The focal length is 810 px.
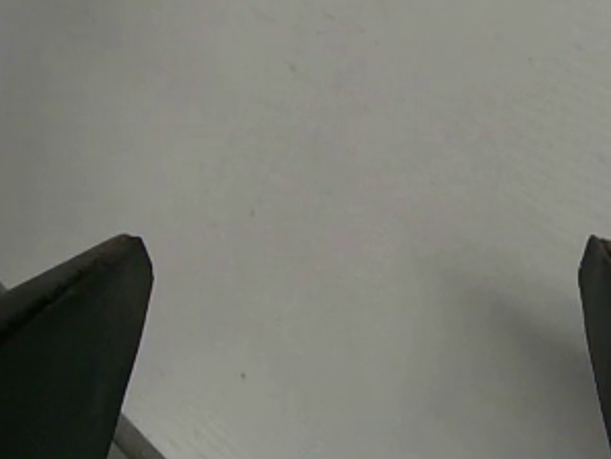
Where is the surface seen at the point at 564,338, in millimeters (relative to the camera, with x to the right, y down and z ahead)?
(80, 34, 244)

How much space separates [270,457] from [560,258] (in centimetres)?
16.1

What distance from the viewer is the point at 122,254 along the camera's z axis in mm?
142

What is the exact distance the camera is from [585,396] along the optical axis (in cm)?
24.2

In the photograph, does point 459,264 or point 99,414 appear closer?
point 99,414

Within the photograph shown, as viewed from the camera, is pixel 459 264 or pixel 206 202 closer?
pixel 459 264

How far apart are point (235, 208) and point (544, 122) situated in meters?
0.14

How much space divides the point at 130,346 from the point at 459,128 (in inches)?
5.87

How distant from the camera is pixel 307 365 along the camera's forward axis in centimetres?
32.2

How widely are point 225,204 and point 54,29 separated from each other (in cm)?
14.9

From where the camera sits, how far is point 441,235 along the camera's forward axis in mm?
271

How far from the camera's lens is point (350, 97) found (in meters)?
0.29

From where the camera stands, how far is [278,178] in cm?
32.0

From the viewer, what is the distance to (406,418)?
292 mm

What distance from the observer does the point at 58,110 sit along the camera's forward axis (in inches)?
16.66

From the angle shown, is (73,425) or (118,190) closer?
(73,425)

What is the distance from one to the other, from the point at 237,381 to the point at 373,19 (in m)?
0.16

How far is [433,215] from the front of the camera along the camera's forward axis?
273 millimetres

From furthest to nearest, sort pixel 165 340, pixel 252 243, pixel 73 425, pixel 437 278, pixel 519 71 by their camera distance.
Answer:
pixel 165 340 → pixel 252 243 → pixel 437 278 → pixel 519 71 → pixel 73 425

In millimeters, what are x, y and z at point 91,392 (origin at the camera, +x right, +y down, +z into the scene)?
(-32, 25, 129)

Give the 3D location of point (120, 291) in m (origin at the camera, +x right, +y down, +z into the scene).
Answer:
(-0.031, 0.010, 0.141)

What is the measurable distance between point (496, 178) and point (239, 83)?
0.406 feet

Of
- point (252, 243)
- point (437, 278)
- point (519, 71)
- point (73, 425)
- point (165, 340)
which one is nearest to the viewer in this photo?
point (73, 425)
